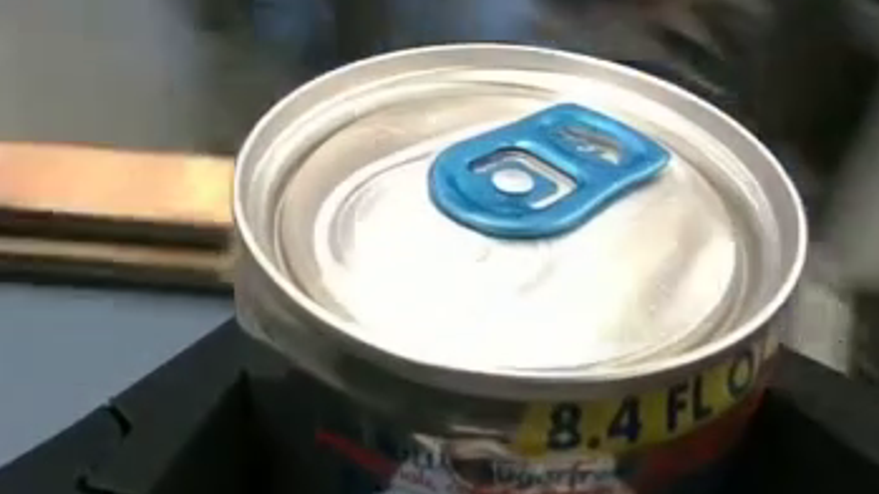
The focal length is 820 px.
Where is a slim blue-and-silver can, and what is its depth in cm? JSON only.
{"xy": [522, 218], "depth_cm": 8.8}
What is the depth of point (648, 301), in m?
0.08
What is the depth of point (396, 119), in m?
0.10
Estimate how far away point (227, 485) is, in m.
0.07
